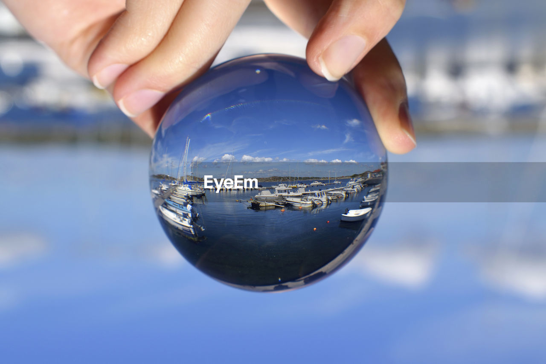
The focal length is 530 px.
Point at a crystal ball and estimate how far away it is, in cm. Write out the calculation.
Position in the image: (267, 173)
Endpoints: (161, 124), (376, 223)
Span in pixels = √((376 - 161)² + (223 - 124)²) = 237 px
Physical span ≈ 7.0 cm
Distance from the camera = focal length · physical span / span in pixels = 530 · 7.0 / 237 = 15.7 cm
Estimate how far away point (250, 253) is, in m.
0.16
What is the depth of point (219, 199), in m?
0.15
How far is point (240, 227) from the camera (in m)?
0.15
